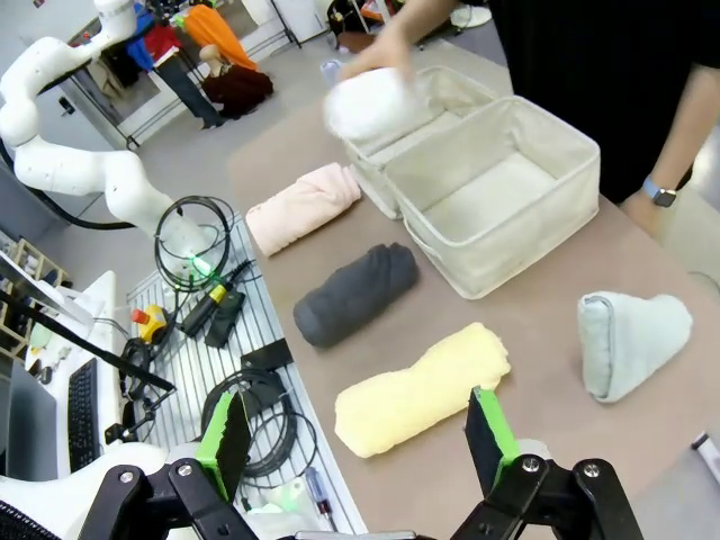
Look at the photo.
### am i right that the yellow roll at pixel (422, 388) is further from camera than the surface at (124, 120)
No

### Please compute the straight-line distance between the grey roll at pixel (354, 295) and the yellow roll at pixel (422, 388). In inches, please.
7.3 in

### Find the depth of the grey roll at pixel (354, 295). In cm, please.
61.1 cm

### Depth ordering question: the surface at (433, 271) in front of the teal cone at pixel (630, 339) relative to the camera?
No

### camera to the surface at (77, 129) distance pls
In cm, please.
332.5 cm

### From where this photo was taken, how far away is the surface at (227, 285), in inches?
40.0 in

